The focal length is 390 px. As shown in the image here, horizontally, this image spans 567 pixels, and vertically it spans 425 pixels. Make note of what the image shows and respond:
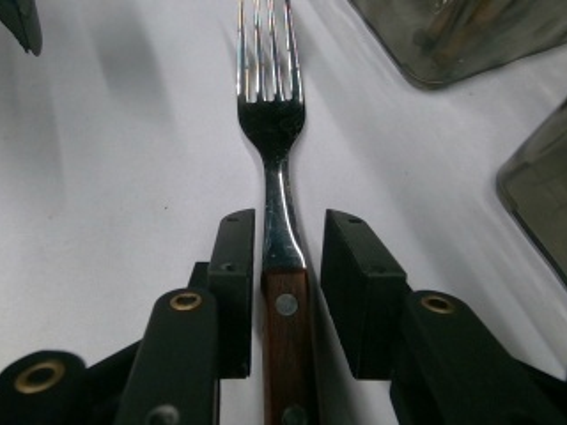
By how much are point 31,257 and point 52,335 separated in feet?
0.090

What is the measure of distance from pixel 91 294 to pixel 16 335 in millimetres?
24

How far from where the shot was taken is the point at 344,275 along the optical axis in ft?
0.263

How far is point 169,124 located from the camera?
0.139 m

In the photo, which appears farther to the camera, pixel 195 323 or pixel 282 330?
pixel 282 330

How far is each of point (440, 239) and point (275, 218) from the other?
0.164 feet

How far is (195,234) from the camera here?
0.396ft

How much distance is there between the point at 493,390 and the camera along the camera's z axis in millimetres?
51

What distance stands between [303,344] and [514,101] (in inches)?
4.47

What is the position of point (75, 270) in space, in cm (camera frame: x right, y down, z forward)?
(-6.6, 1.8, 11.6)

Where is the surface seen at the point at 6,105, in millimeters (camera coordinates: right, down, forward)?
(-111, -43, 144)

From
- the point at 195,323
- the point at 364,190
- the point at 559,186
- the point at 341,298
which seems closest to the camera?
the point at 195,323

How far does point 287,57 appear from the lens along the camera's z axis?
152 mm

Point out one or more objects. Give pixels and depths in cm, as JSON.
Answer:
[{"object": "wood-handled steel fork", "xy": [277, 177], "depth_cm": 12.7}]

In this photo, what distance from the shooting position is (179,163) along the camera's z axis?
0.132 meters

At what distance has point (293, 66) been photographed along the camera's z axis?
5.89 inches

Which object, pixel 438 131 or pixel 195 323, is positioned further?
pixel 438 131

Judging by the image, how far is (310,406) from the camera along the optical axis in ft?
0.288
